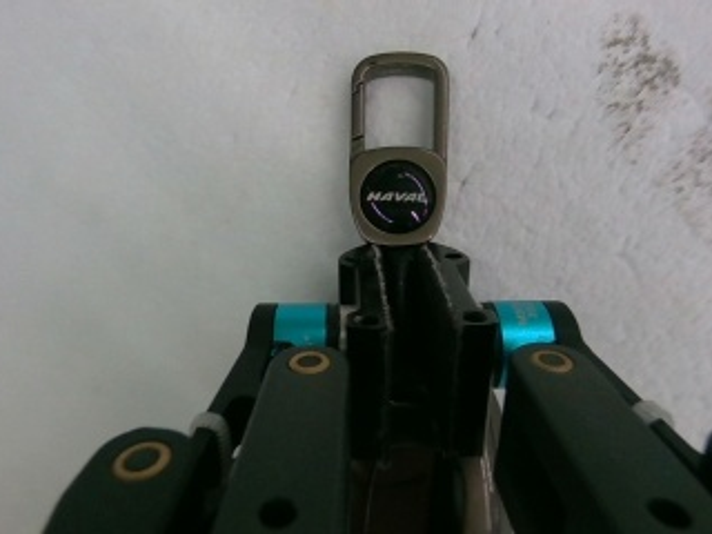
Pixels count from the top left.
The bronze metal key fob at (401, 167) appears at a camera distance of 8.6cm.
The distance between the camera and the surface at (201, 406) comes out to 11.8cm.
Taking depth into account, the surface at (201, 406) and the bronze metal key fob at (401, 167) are 7.6cm apart.
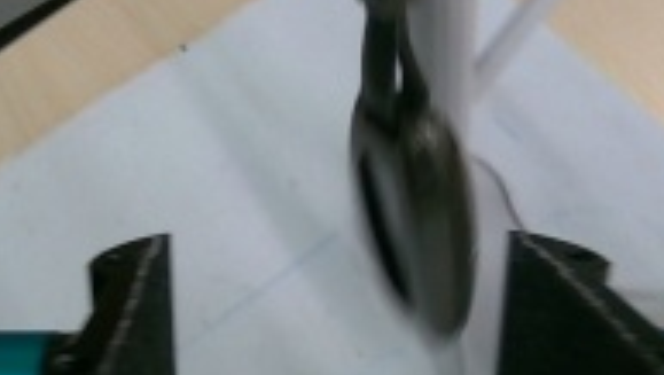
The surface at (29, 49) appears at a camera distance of 40.2cm.
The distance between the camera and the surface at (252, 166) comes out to 33.2cm.
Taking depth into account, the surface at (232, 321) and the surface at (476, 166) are 11.6cm apart.
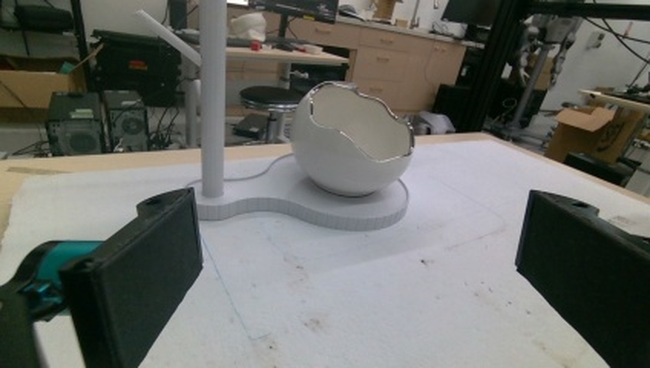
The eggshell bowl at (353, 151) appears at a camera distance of 30.4cm.
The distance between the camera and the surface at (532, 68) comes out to 320.6cm.
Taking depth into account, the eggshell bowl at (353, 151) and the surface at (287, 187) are 8.9cm apart.
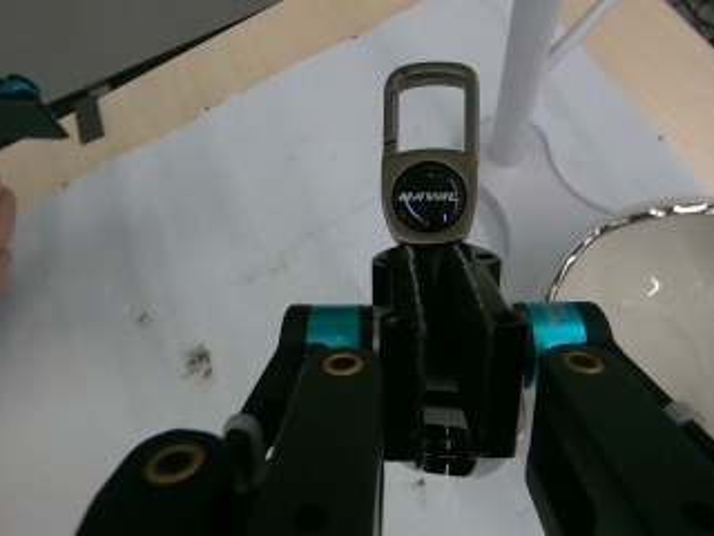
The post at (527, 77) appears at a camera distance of 22.9cm.
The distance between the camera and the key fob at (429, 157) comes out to 12.5cm.
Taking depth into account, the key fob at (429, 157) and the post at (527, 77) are 13.8cm apart.
